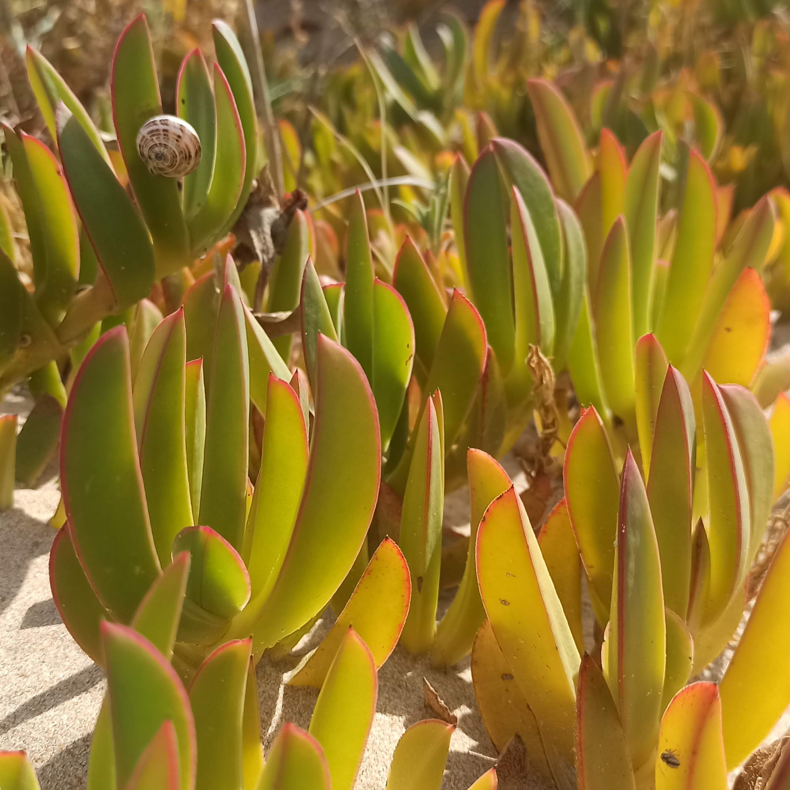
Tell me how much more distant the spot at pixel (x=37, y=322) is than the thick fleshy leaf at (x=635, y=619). about 5.5 inches
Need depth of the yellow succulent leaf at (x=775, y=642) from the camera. about 10.5 inches
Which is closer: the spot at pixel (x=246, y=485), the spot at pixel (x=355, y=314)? the spot at pixel (x=246, y=485)
